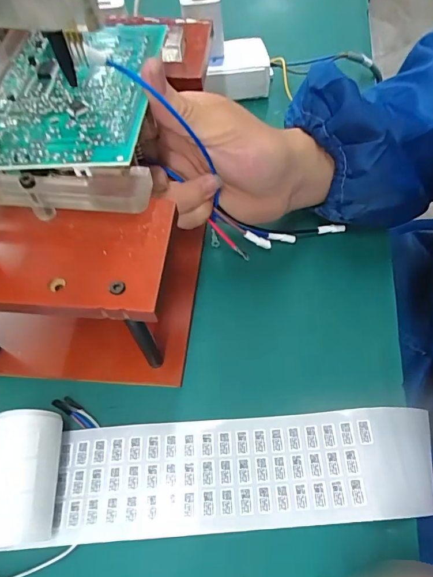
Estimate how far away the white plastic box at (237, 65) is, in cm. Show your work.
Edge pixels: (206, 70), (270, 70)
True span ≈ 6.4 cm
Apparent span = 270 - 206 = 64 px
Focal length ≈ 390 px
Depth = focal length · true span / apparent span = 390 · 6.4 / 64 = 39.0 cm
